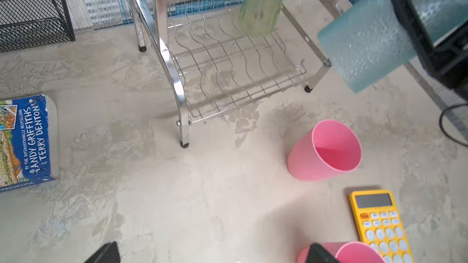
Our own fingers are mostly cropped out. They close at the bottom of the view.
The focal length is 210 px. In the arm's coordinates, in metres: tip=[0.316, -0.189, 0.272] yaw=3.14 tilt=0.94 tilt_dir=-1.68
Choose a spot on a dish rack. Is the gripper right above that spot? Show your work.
Dish rack: at (226, 69)
Spot straight below the gripper: (186, 251)
Error right in the picture ≈ 0.073 m
Error up in the picture ≈ 0.341 m
Picture right, in the arm's axes = (cos(yaw), sin(yaw)) = (cos(3.14), sin(3.14)) = (-1.000, 0.002)
Picture up, in the arm's axes = (-sin(yaw), cos(yaw)) = (-0.002, -1.000)
Move = error right * picture right + error up * picture up = 0.073 * (-1.000, 0.002) + 0.341 * (-0.002, -1.000) = (-0.074, -0.341) m
Goal = tip + move = (0.316, -0.189) + (-0.074, -0.341) = (0.242, -0.530) m
Length of the move = sqrt((-0.074)^2 + (-0.341)^2) = 0.349 m
Lined up (within 0.02 m)? 0.349 >= 0.02, so no
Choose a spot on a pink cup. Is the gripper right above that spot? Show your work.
Pink cup: at (339, 159)
Spot straight below the gripper: (186, 251)
Error right in the picture ≈ 0.245 m
Error up in the picture ≈ 0.125 m
Picture right, in the arm's axes = (cos(yaw), sin(yaw)) = (cos(3.14), sin(3.14)) = (-1.000, 0.002)
Picture up, in the arm's axes = (-sin(yaw), cos(yaw)) = (-0.002, -1.000)
Move = error right * picture right + error up * picture up = 0.245 * (-1.000, 0.002) + 0.125 * (-0.002, -1.000) = (-0.245, -0.125) m
Goal = tip + move = (0.316, -0.189) + (-0.245, -0.125) = (0.071, -0.314) m
Length of the move = sqrt((-0.245)^2 + (-0.125)^2) = 0.275 m
Lined up (within 0.02 m)? 0.275 >= 0.02, so no
